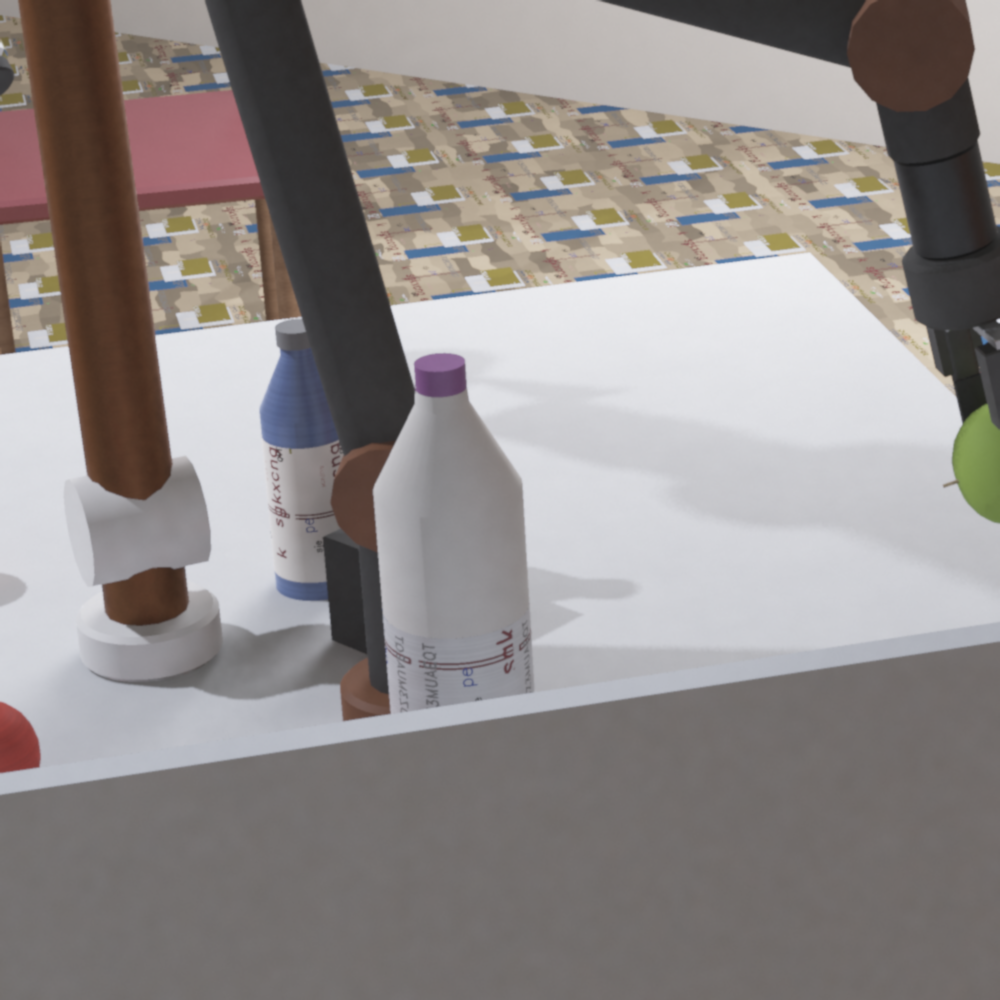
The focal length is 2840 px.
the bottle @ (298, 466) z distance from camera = 2.0 m
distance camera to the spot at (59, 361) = 2.5 m
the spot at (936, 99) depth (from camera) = 1.6 m
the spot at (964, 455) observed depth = 1.8 m
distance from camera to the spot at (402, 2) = 5.6 m
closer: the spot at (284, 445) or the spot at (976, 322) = The spot at (976, 322)
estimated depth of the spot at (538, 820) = 1.4 m
